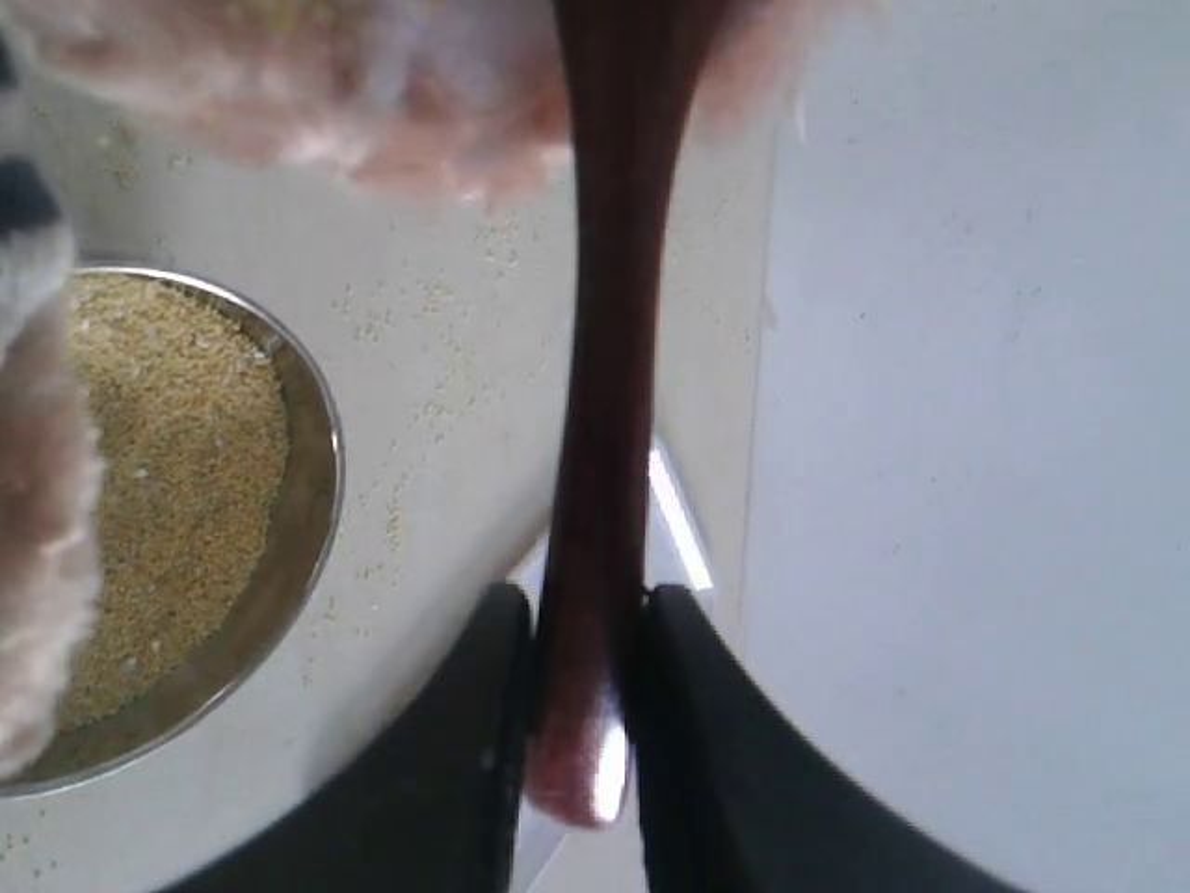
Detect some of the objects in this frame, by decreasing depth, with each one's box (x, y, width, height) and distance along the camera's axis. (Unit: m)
clear plastic object: [509, 439, 207, 454], 0.579 m
metal bowl: [0, 264, 344, 534], 0.287 m
pink fluffy plush: [0, 39, 100, 739], 0.104 m

